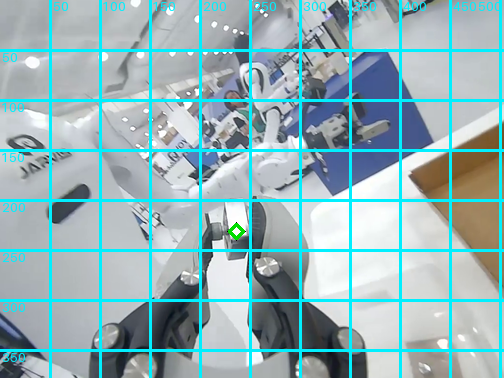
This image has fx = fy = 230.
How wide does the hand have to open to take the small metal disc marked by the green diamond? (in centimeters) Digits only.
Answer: 1.3
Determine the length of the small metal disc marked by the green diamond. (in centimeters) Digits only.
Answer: 3.3
